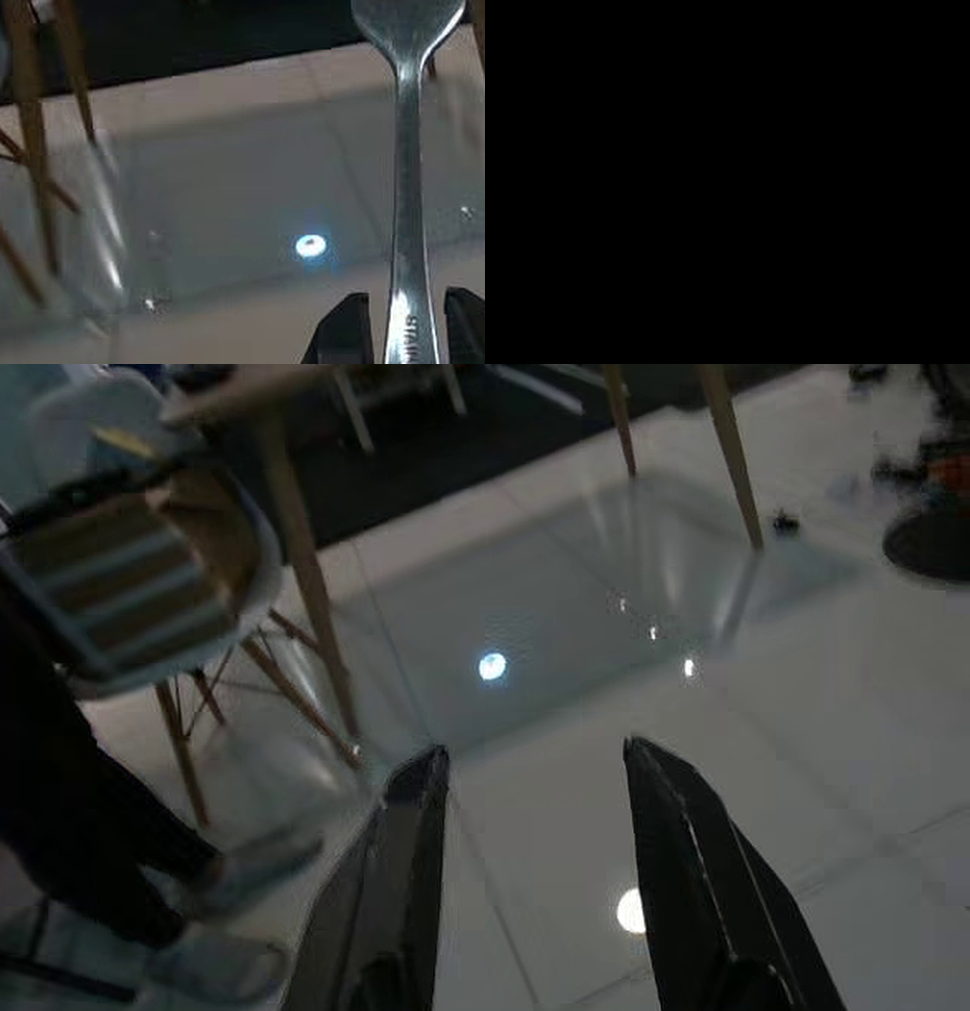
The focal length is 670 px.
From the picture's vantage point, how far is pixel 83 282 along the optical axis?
1.41 m

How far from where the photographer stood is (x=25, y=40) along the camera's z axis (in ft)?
4.27

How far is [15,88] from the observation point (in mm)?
1312

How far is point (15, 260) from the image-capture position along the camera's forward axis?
136.0cm

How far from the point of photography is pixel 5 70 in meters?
1.36

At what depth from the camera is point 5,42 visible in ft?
4.64

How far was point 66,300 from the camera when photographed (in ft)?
4.51

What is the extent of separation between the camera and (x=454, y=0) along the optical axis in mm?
146
